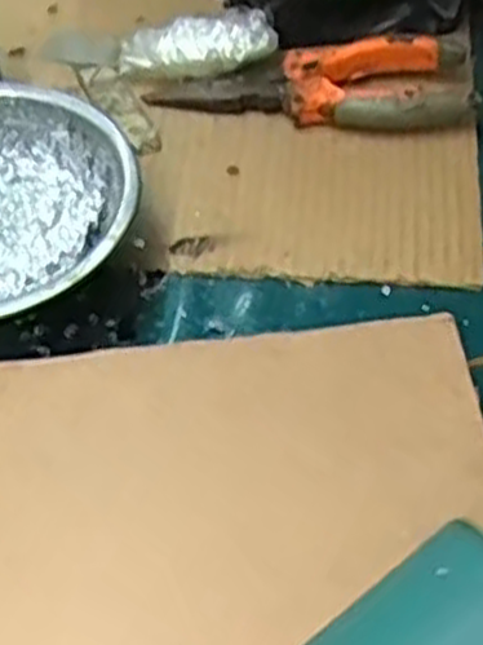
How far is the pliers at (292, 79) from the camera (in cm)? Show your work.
Edges: (143, 98), (476, 98)
Physical span across the view ≈ 15.9 cm
Apparent span = 476 − 143 = 333 px
Focal length ≈ 980 px
Depth = focal length × physical span / apparent span = 980 × 15.9 / 333 = 46.8 cm
